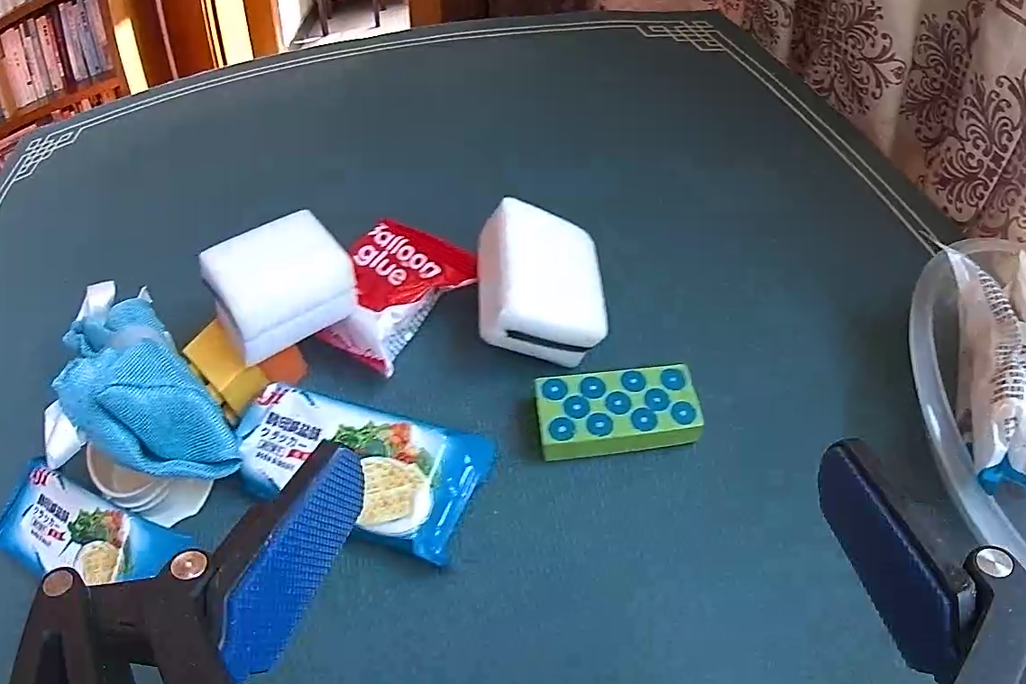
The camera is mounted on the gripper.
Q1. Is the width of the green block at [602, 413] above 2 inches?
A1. Nope.

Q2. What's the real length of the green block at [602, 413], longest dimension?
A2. The true length of the green block at [602, 413], not its pixel size, is 2.4 inches.

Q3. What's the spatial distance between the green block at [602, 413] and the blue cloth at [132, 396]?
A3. The green block at [602, 413] and the blue cloth at [132, 396] sit about 6.5 inches from each other.

